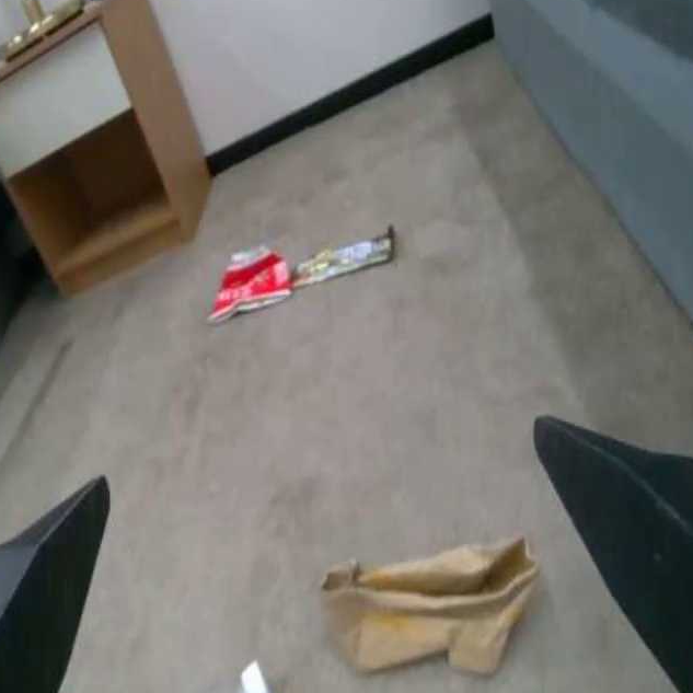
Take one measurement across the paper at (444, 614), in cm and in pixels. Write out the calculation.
Real size ~ 16.6 cm
Edges: (333, 632), (528, 601)
Size in pixels = sqrt((528 - 333)**2 + (632 - 601)**2) = 197 px
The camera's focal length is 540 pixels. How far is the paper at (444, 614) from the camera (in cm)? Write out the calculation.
Distance from the camera = focal length * real size / size in pixels = 540 * 16.6 / 197 = 45.5 cm
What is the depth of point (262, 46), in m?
1.421
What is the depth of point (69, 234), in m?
1.479
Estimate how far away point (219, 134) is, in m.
1.532
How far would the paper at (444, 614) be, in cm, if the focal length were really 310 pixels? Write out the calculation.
Distance from the camera = focal length * real size / size in pixels = 310 * 16.6 / 197 = 26.1 cm
